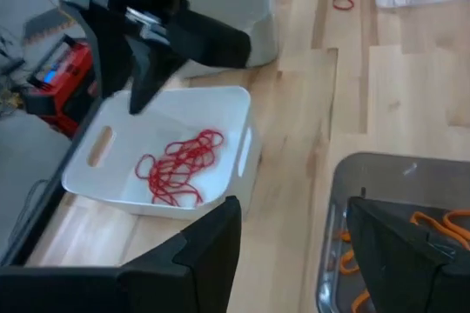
The white basket seen at <184, 111> is positioned to the gripper's left.
The remaining forward travel before the fingers are even with the white basket seen at <184, 111> is 26.2 centimeters.
